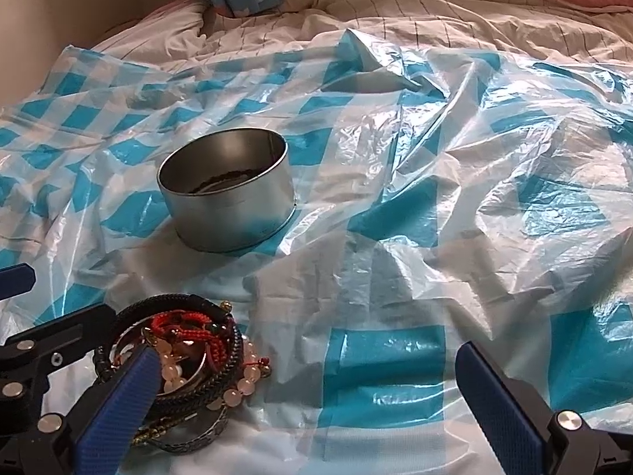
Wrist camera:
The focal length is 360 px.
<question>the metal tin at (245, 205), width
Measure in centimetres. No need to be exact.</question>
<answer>Roughly 9 centimetres.</answer>
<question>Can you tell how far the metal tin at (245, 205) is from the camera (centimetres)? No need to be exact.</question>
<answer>23 centimetres or so.</answer>
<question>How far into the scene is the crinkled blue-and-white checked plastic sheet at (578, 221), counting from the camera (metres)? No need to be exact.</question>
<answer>Somewhere near 0.17 metres.</answer>
